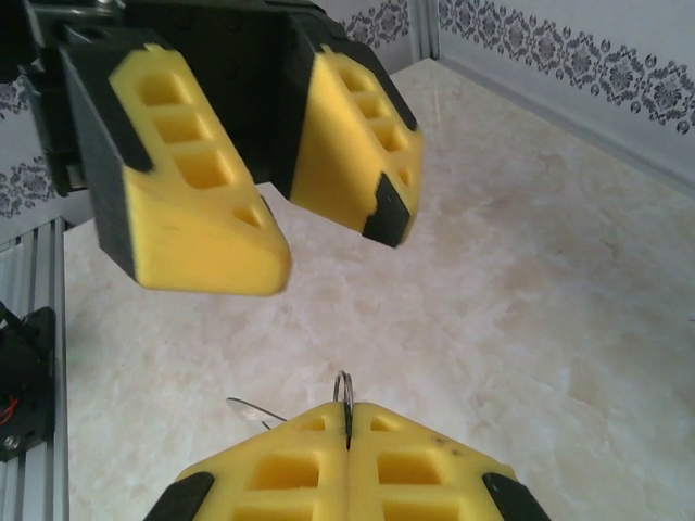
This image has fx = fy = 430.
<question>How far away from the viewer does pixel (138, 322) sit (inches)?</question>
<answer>20.6 inches</answer>
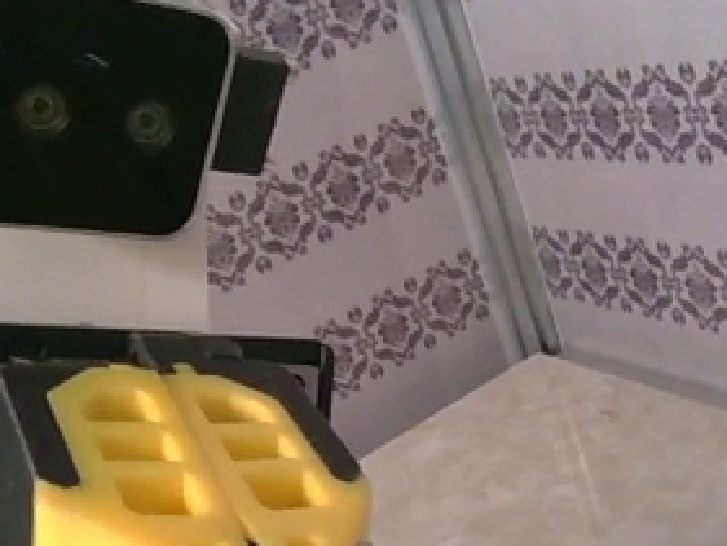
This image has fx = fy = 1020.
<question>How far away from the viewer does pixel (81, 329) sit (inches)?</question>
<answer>7.2 inches</answer>
